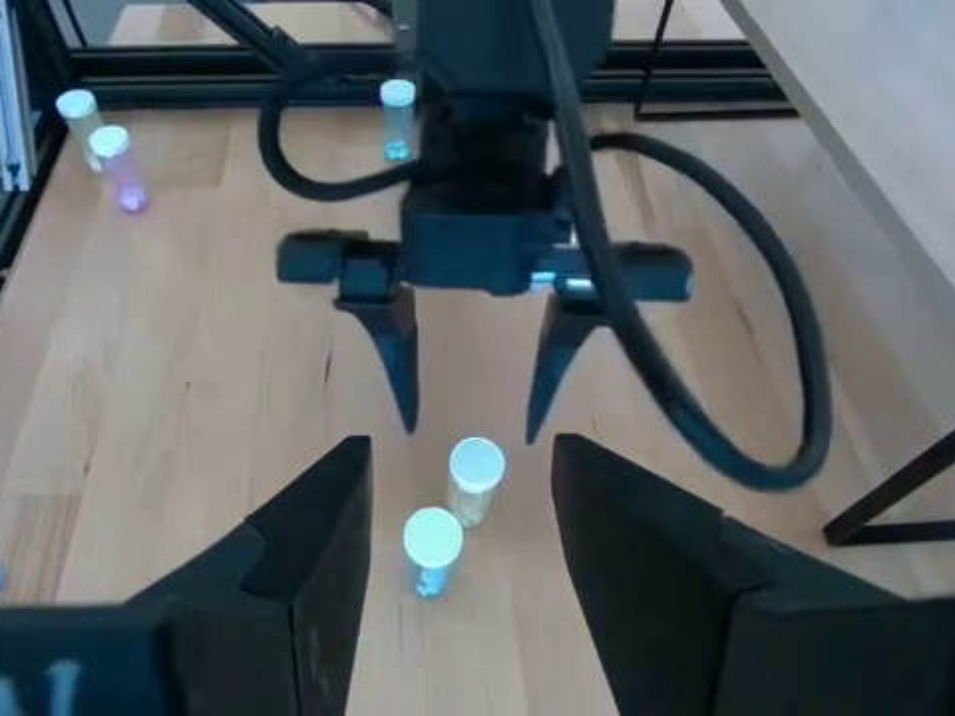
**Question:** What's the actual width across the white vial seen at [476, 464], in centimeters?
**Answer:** About 2.5 centimeters, judging by the image.

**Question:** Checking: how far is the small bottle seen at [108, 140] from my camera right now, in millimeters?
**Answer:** Its depth is about 463 millimeters.

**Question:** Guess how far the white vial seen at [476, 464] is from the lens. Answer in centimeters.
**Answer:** I'd say 31.5 centimeters.

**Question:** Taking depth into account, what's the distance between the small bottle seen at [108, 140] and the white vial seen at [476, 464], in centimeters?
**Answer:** Approximately 36.0 centimeters.

